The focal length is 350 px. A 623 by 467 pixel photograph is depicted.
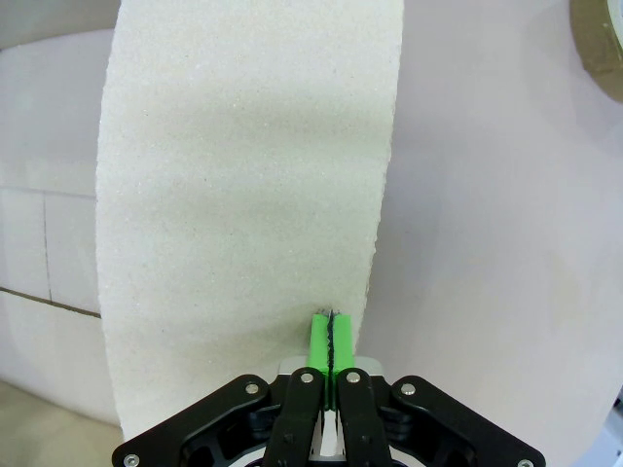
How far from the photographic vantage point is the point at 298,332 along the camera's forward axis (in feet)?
0.464

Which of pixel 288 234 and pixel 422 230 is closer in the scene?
pixel 288 234

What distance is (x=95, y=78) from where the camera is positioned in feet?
0.661

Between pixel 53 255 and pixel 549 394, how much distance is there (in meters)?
0.463

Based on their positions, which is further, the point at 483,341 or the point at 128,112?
the point at 483,341

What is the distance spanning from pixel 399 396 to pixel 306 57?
115mm

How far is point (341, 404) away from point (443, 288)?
0.563 ft

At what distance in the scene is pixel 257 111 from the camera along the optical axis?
0.385 ft

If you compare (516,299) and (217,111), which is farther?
(516,299)

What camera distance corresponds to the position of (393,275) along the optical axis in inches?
9.31

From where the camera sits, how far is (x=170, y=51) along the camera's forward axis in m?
0.106

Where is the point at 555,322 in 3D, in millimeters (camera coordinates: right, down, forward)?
(208, 69, 248)

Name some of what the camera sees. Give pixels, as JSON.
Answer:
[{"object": "tape roll", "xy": [599, 40]}]

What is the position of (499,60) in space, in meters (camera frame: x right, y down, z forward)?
(0.133, -0.129, 0.203)

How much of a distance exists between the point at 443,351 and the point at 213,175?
8.54 inches

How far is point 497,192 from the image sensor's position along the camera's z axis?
0.224 metres

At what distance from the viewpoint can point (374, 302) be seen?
0.790ft

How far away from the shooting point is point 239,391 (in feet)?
0.314
